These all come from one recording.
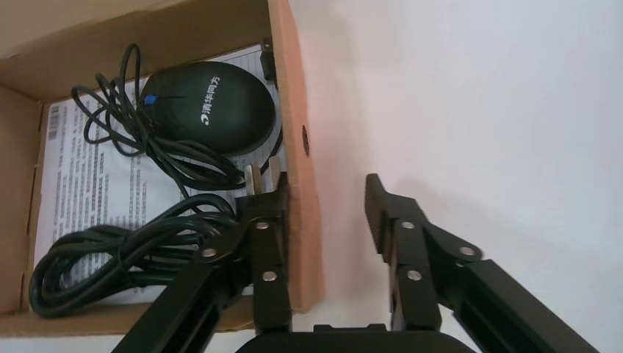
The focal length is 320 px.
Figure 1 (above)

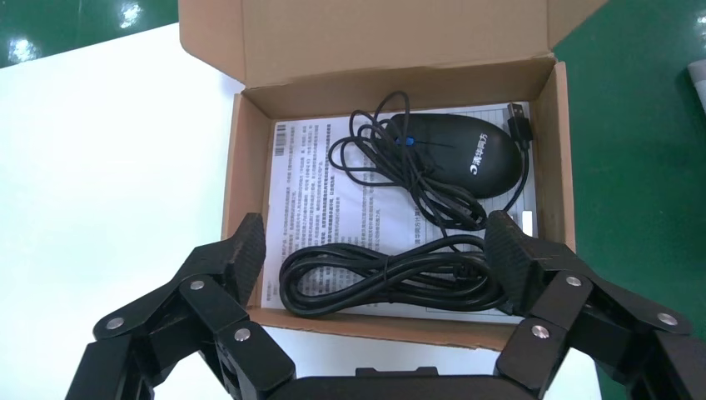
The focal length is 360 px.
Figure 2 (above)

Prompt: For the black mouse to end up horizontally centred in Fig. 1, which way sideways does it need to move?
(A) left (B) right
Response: B

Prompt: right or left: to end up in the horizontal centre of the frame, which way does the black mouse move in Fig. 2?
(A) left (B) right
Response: A

